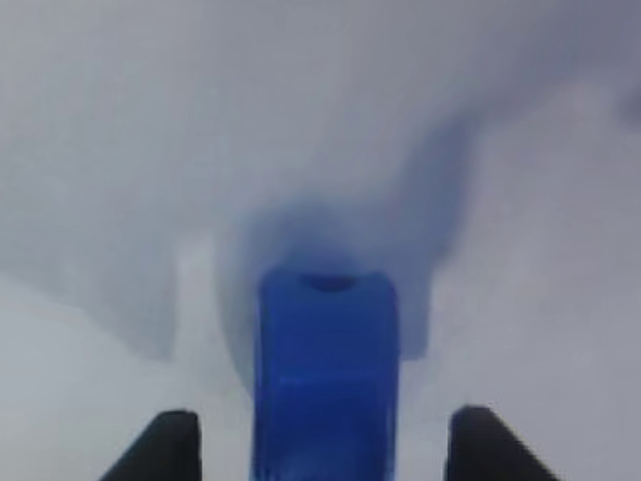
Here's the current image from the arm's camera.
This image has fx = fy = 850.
camera to the spot at (378, 63) distance pls
~4.9 inches
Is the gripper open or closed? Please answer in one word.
Open
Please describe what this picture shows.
A blurry close view shows a blue, roughly rectangular object on a pale surface with shadows, between two dark gripper fingertips at the lower edge.
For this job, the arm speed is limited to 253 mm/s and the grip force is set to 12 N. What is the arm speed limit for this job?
253 mm/s
Can you measure the spot at (512, 201) to the spot at (194, 4)?
~2.2 inches
closer to camera: the point at (324, 422) or the spot at (145, 253)?
the point at (324, 422)
Distance between the spot at (378, 63) and the point at (324, 422) please
~2.0 inches
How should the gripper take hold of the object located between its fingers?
It should close its fingers gently and evenly on the object's two long sides.
